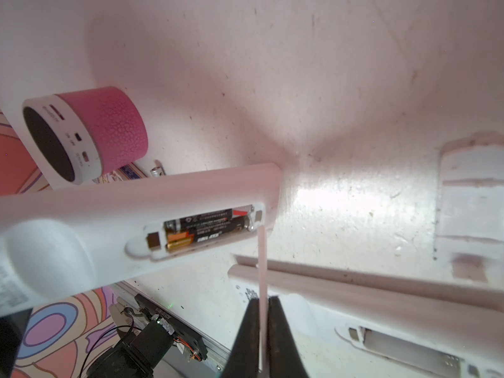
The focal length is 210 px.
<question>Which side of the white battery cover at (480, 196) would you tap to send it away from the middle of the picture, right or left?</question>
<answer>left</answer>
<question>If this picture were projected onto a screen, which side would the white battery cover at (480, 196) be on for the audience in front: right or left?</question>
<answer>right</answer>
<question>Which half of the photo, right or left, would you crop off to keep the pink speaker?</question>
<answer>right</answer>
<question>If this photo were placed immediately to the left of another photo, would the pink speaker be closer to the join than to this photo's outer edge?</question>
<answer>no</answer>
